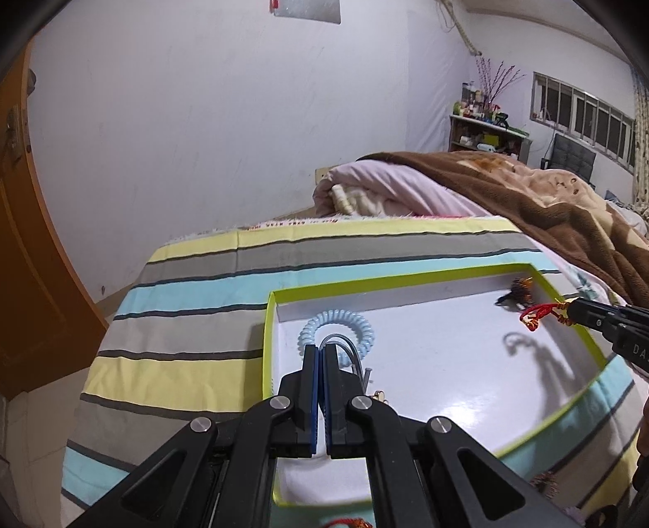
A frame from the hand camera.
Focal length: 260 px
Input: If I'm looking through this camera, how far away is point (x=424, y=354)? (in mm) A rough figure will do. Digits only.
Output: 176
Input: Which one is farther, camera-wise: point (x=502, y=131) or point (x=359, y=284)?
Output: point (x=502, y=131)
Input: From this vantage point, how far off is point (x=322, y=155)? (in mm) A rough figure will do. Digits only.
Output: 1316
Input: Find the distance between point (x=435, y=245) and the camera. (in mm) A rough figure will do. Digits only.
Output: 302
Input: What's the camera depth reading for point (x=516, y=131)? (in mm) A rough figure will do. Digits only.
Output: 1546
Input: Is point (x=402, y=371) less than 80 mm away from where the picture was taken? Reply YES or NO.
Output: NO
Input: Point (x=516, y=131) from point (x=359, y=284), distance? (in mm) A rough figure will do. Digits only.
Output: 2467
